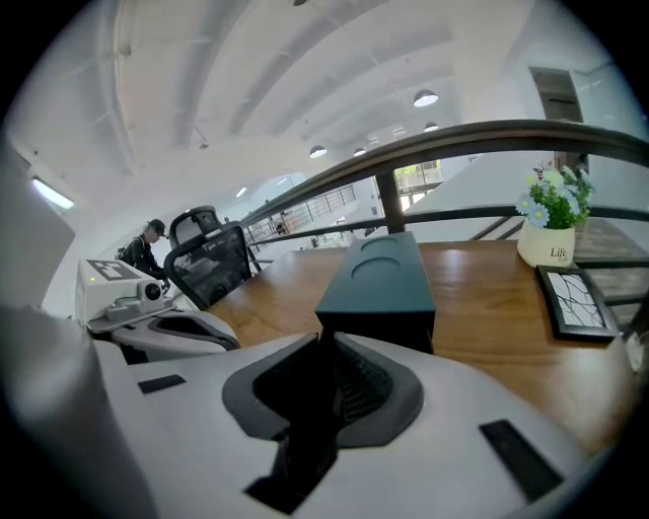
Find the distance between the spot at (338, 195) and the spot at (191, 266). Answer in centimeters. 595.2 centimeters
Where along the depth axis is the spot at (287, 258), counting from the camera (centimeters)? 68.7 centimeters
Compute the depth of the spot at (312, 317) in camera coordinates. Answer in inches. 11.8 inches
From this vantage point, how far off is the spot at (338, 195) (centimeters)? 583.7 centimeters
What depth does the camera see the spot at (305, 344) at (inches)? 3.6 inches
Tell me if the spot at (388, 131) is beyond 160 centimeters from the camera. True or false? true
